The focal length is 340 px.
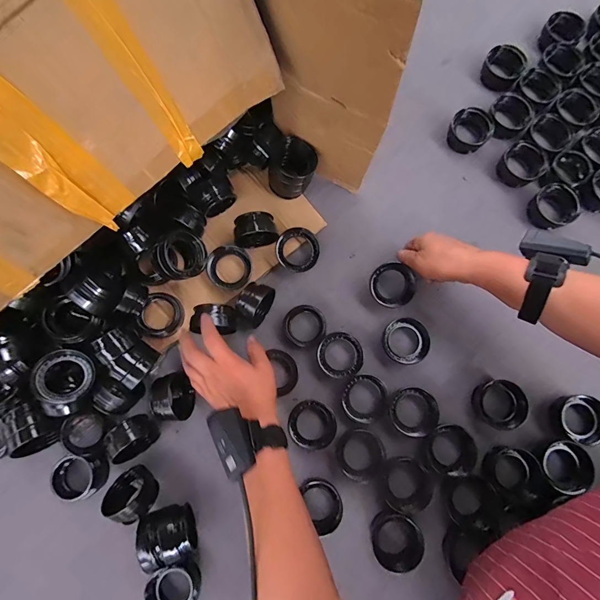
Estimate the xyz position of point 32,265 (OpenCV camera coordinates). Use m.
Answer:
(-0.301, -0.039, 0.389)

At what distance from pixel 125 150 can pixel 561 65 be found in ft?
2.450

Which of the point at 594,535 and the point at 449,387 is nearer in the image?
the point at 594,535

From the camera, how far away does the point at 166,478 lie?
496mm

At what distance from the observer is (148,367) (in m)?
0.488

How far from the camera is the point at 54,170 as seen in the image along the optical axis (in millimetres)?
337

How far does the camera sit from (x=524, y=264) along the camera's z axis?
0.411 metres

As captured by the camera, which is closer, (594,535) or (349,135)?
(594,535)

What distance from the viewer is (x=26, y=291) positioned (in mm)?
403

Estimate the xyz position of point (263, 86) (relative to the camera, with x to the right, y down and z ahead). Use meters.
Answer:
(-0.042, -0.250, 0.405)

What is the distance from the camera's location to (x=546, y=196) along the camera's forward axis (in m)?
0.585

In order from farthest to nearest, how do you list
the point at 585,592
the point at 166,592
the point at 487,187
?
the point at 487,187 > the point at 166,592 > the point at 585,592

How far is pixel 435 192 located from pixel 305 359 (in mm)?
376

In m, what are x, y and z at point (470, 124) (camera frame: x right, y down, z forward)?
(0.305, -0.315, 0.619)

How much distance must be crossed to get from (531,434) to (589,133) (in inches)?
20.22

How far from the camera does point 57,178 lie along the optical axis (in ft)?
1.125

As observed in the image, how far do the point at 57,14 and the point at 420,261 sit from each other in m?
0.448

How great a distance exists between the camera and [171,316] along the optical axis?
0.535 metres

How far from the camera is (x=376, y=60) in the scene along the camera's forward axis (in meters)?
0.330

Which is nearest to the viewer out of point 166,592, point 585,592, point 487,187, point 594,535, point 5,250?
point 585,592

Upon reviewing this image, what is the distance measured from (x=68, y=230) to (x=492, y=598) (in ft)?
1.715

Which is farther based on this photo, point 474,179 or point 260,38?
point 474,179

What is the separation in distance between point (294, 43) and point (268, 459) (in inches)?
17.81
